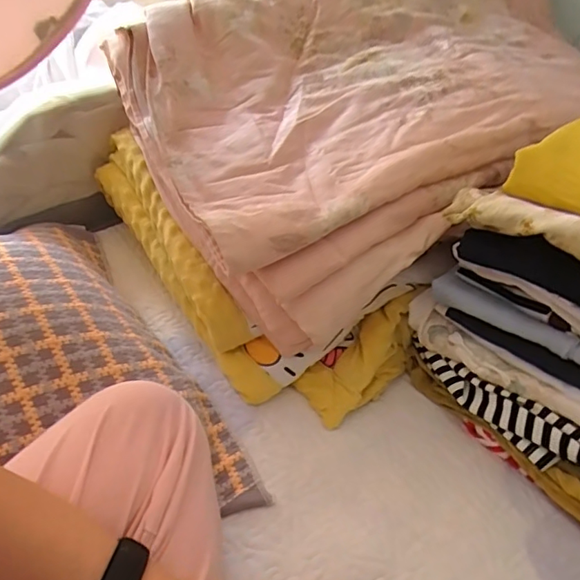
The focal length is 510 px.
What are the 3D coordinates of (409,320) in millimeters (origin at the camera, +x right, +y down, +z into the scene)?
(138, 37, 605)

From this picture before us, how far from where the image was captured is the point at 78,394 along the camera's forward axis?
48.1cm

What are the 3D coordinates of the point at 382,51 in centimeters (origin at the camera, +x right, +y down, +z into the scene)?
(12.3, -31.8, 70.9)

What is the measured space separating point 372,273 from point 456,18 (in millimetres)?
472

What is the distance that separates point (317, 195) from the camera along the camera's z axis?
0.52 metres

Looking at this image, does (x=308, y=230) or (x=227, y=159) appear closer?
(x=308, y=230)

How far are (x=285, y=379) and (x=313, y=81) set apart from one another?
1.210 ft

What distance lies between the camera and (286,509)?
1.615 feet

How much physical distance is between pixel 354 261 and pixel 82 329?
0.942ft

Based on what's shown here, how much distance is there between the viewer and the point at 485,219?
1.609ft

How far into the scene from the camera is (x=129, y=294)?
663mm

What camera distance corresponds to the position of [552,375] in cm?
51.4

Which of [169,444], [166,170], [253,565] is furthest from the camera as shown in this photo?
[166,170]

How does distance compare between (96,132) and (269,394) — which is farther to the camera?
(96,132)

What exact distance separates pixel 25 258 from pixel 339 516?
1.420 ft

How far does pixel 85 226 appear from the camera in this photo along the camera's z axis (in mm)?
740

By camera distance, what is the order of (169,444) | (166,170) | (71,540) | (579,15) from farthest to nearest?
1. (579,15)
2. (166,170)
3. (169,444)
4. (71,540)

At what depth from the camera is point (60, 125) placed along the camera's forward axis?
666 mm

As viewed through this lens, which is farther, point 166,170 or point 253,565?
point 166,170

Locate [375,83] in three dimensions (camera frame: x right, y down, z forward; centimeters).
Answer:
(10.3, -25.2, 64.6)

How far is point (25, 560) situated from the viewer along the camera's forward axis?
289mm

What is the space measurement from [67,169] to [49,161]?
0.083 ft

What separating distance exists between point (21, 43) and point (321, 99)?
35.4cm
